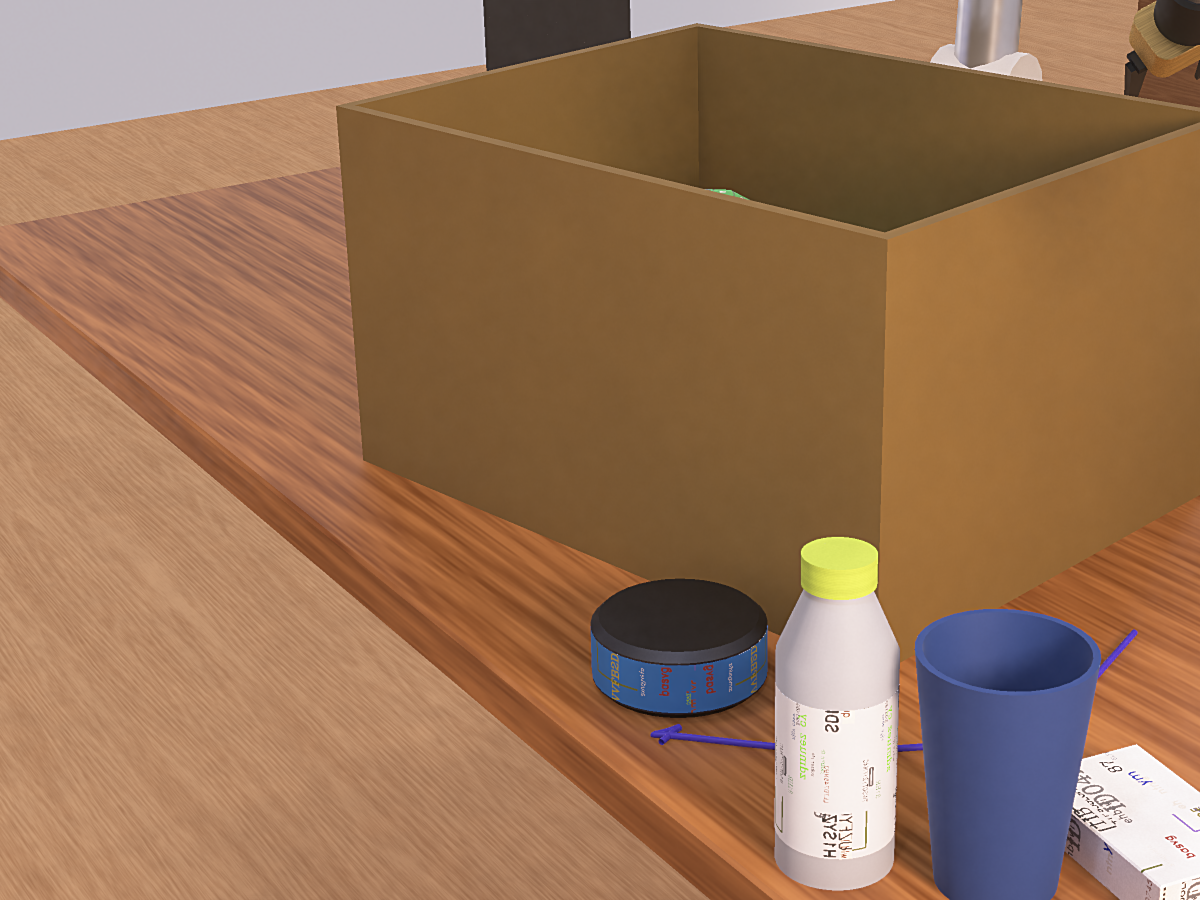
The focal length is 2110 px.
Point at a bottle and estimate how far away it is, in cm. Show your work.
Pixel: (836, 723)
Endpoints: (775, 713), (898, 713)
Size in pixels = 898 − 775 = 123 px
True size ≈ 4.9 cm
Depth = focal length × true size / size in pixels = 2110 × 4.9 / 123 = 84.1 cm
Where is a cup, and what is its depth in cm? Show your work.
Pixel: (1002, 747)
Endpoints: (923, 754), (1082, 754)
Size in pixels = 1082 − 923 = 159 px
True size ≈ 6.1 cm
Depth = focal length × true size / size in pixels = 2110 × 6.1 / 159 = 80.9 cm
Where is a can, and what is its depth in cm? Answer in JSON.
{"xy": [679, 648], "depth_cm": 97.8}
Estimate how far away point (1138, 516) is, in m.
1.16
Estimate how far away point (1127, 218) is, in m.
1.07
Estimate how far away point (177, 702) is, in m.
2.64
